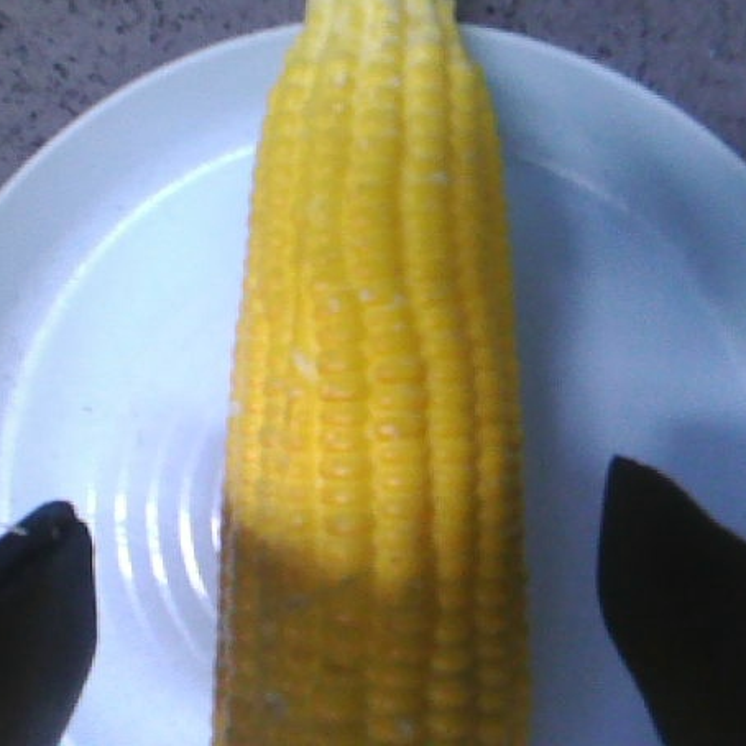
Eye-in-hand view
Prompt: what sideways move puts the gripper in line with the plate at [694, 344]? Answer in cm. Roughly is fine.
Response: 6 centimeters right

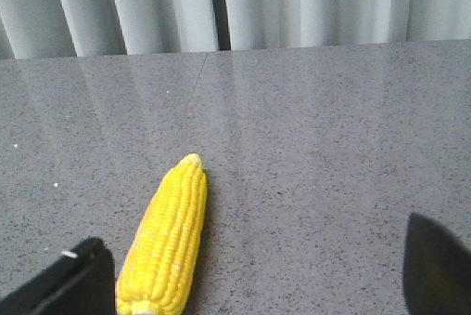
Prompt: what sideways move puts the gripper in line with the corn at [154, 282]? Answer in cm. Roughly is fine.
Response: 7 centimeters left

